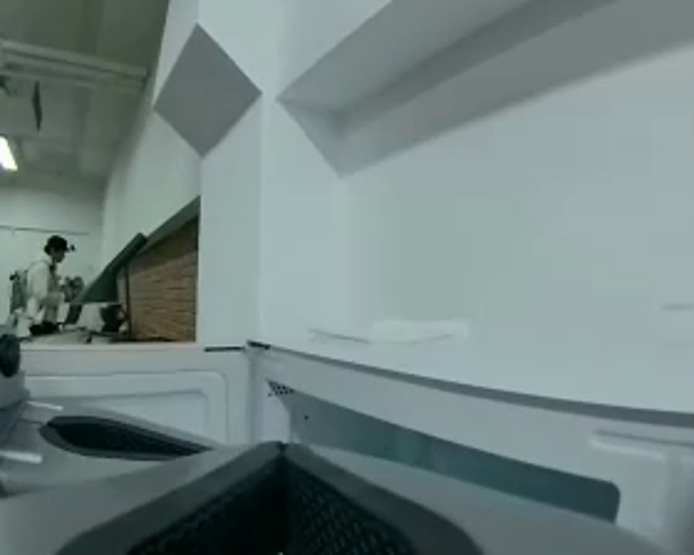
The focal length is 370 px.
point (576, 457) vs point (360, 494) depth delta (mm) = 63
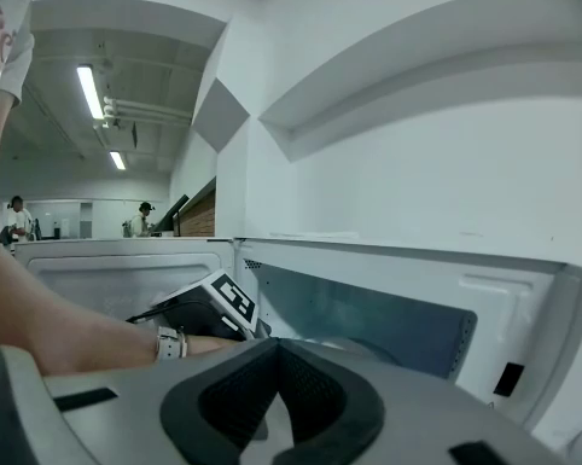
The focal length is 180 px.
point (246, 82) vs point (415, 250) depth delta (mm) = 532
